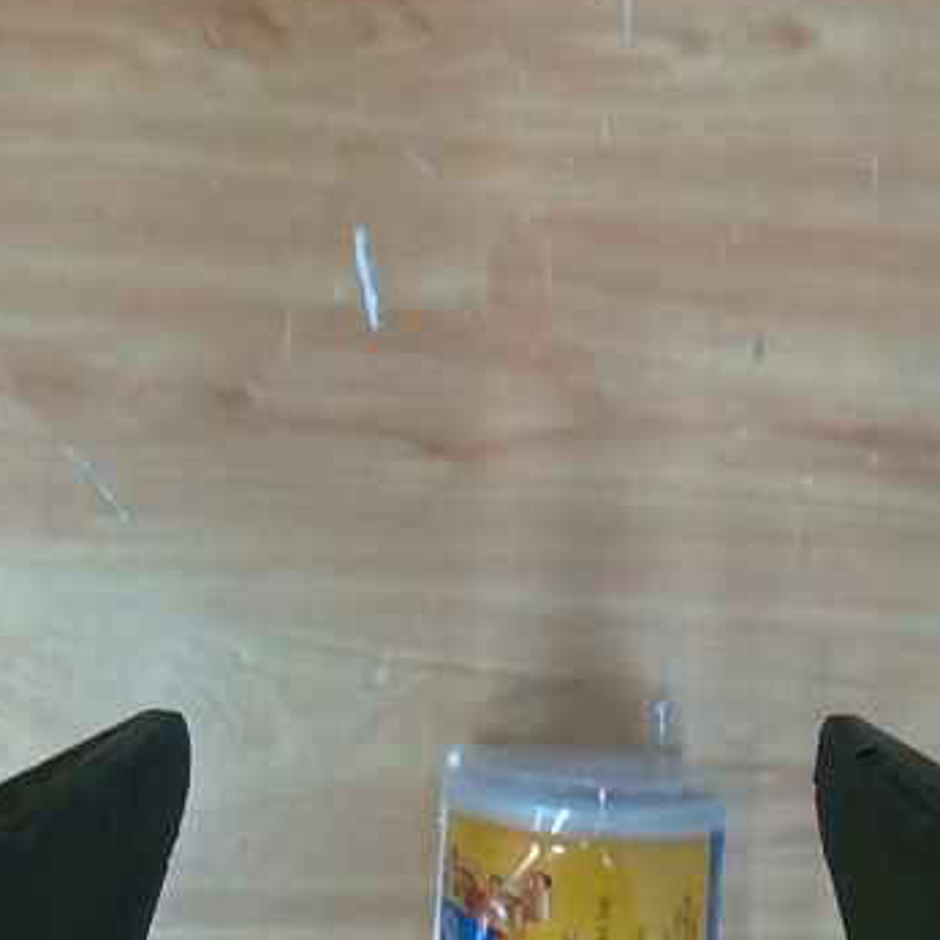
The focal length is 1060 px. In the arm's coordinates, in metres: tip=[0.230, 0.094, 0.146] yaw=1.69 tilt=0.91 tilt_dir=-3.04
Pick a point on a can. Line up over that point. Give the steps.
Can: pixel (580, 892)
Going straight down, the gripper lands at: (503, 703)
Gap right in the picture: about 0.016 m
Gap up in the picture: about -0.036 m
Picture right, in the arm's axes = (cos(yaw), sin(yaw)) = (cos(1.69), sin(1.69)) = (-0.119, 0.993)
Picture up, in the arm's axes = (-sin(yaw), cos(yaw)) = (-0.993, -0.119)
Move = gap right * picture right + gap up * picture up = 0.016 * (-0.119, 0.993) + (-0.036) * (-0.993, -0.119) = (0.034, 0.020) m
Target = tip + move = (0.230, 0.094) + (0.034, 0.020) = (0.264, 0.114) m
Distance to move = sqrt(0.034^2 + 0.020^2) = 0.039 m
Already lined up (within 0.02 m)? 0.039 >= 0.02, so no
